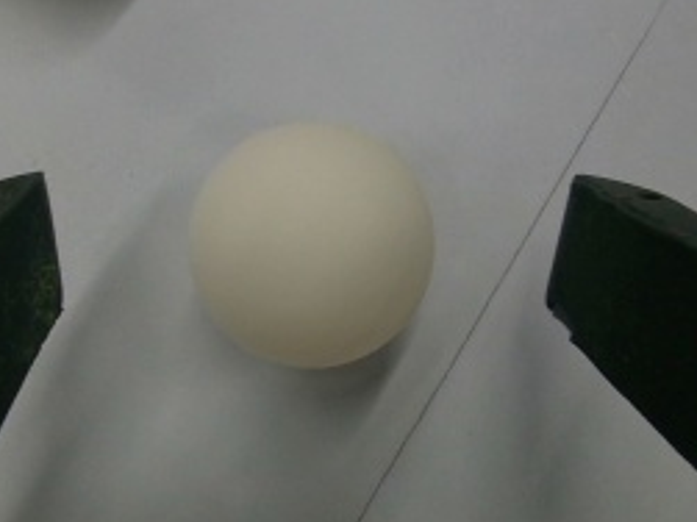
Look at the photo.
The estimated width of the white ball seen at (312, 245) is 37 millimeters.
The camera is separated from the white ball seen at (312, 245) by 84 millimeters.
